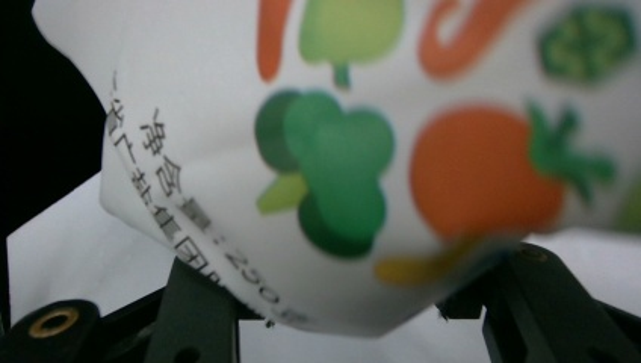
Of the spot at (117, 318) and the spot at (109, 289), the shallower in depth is the spot at (117, 318).
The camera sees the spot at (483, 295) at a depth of 3in.
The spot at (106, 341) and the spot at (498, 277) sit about 3in from each other.
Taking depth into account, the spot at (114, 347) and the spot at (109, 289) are 7in apart.
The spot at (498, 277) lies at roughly 3in from the camera.
